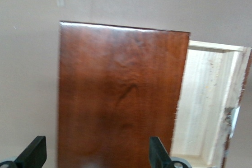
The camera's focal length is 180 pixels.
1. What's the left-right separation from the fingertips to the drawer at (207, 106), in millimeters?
Right by 273mm
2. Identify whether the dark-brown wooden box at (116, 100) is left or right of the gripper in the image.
Right
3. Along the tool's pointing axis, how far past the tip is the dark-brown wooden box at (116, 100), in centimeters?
Approx. 20.3cm
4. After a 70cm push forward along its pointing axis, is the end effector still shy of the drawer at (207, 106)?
Nope
